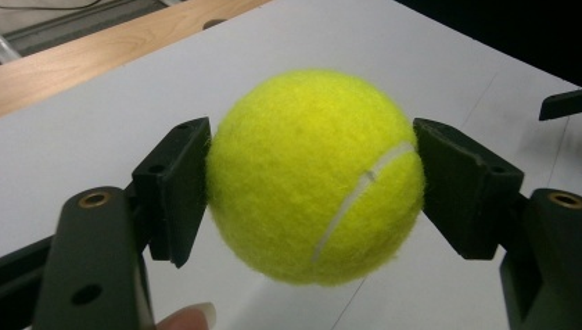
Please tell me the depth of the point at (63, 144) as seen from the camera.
about 239 mm
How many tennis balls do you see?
Just one.
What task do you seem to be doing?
Gripping a tennis ball.
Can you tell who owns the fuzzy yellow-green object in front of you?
No, I can't tell who owns it from the photo.
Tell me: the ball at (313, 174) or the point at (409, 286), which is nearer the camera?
the ball at (313, 174)
